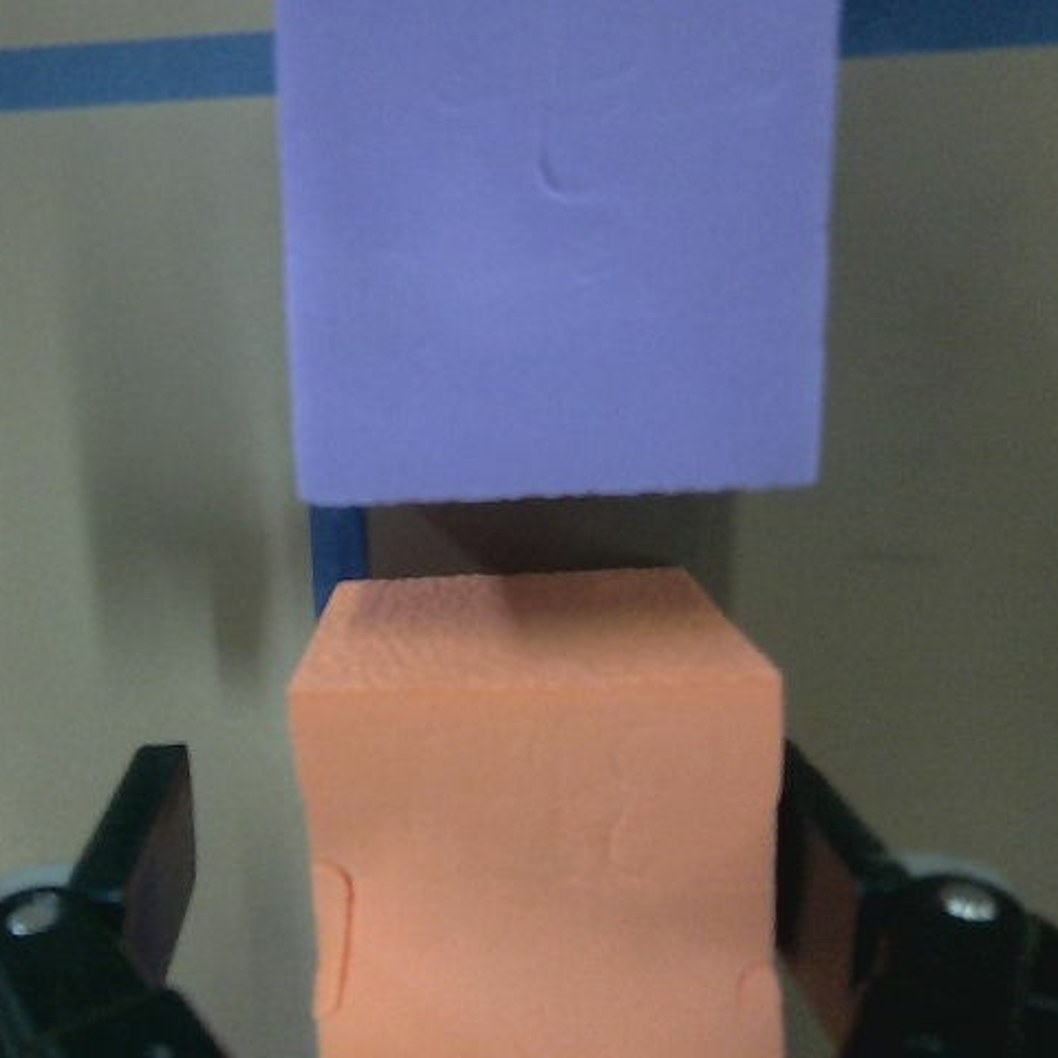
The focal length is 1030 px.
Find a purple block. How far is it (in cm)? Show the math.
Location: (556, 203)
Edge pixels: (287, 252), (825, 252)
Span in the image = 825 - 287 = 538 px
Real span ≈ 5.8 cm
Distance = focal length × real span / span in the image = 1030 × 5.8 / 538 = 11.1 cm
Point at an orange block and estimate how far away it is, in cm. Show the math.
Location: (541, 761)
Edge pixels: (309, 814), (774, 814)
Span in the image = 774 - 309 = 465 px
Real span ≈ 5.7 cm
Distance = focal length × real span / span in the image = 1030 × 5.7 / 465 = 12.6 cm
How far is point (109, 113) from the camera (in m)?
0.173
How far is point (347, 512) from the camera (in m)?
0.183
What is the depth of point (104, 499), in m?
0.185
